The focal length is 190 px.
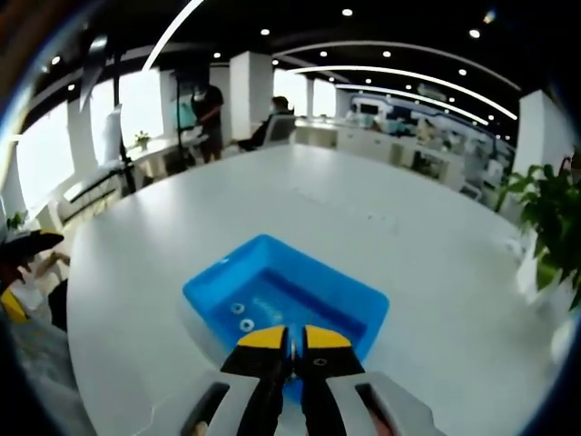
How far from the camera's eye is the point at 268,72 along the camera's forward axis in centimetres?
284.2

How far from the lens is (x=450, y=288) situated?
0.220 metres

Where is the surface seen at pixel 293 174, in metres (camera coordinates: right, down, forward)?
(0.003, -0.176, 0.584)

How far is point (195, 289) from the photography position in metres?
0.173

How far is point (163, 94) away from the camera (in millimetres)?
2466

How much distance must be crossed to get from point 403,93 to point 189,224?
6.116m

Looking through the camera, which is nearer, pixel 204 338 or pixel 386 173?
pixel 204 338

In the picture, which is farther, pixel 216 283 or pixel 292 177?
pixel 292 177

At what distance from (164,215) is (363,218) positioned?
45.0cm

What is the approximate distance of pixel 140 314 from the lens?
0.176m

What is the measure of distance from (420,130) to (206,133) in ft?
15.600

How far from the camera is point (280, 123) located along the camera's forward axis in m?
1.575

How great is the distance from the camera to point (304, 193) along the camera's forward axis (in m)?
0.466

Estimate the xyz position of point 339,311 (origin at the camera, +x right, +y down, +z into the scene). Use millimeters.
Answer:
(52, 90, 198)

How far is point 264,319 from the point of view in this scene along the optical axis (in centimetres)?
19.5

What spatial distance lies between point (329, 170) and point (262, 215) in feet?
1.201

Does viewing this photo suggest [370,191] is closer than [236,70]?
Yes

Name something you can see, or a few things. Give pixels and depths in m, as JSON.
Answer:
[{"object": "blue plastic rectangular container", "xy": [337, 281], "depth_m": 0.188}]
